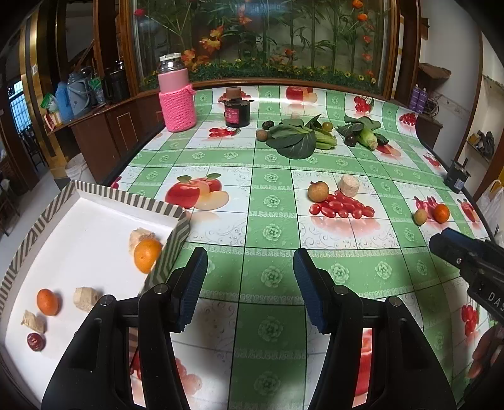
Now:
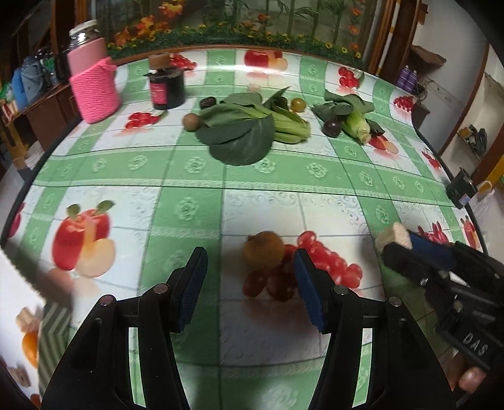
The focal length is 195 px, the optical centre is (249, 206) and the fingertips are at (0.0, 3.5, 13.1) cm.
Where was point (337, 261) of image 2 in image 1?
[357, 203]
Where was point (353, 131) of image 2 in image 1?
[365, 141]
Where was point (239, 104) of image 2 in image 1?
[292, 125]
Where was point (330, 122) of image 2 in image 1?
[349, 136]
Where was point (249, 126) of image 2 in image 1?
[300, 138]
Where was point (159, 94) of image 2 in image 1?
[234, 116]
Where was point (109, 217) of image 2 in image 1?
[219, 180]
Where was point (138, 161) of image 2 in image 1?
[231, 155]
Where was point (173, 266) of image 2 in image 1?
[269, 201]
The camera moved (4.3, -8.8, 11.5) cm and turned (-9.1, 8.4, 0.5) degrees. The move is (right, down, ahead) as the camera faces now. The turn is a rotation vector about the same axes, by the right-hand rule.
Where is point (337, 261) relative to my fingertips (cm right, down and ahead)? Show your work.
Match in image 1: (357, 203)
Lens distortion: too large to triangulate
Depth by eye ≈ 14.0 cm
Right of the camera ≈ 7.0 cm
Down from the camera ≈ 4.4 cm
Offset = (right, down, depth) − fingertips = (7.0, 4.4, 14.0) − (0.0, 3.5, 13.1) = (7.0, 0.9, 0.9) cm
Between the fingers? no
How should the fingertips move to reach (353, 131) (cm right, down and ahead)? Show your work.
Match in image 1: (365, 141)
Lens distortion: too large to triangulate
Depth by eye ≈ 24.3 cm
Right of the camera ≈ 15.4 cm
Down from the camera ≈ -11.0 cm
Offset = (right, down, depth) − fingertips = (15.4, -11.0, 24.3) − (0.0, 3.5, 13.1) = (15.4, -14.5, 11.2) cm
Between the fingers? no
